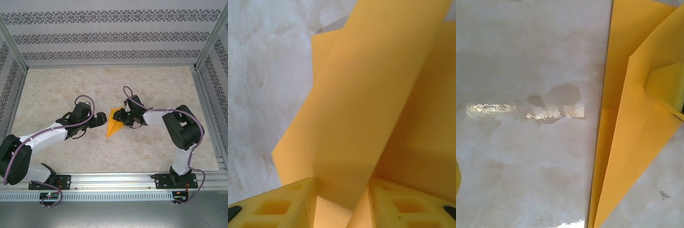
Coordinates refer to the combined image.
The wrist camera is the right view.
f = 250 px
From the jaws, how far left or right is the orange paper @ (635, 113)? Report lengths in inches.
Looks like 1.6 in right.
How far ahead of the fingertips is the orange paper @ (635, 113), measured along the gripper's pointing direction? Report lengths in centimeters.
10.6 cm from the fingertips.
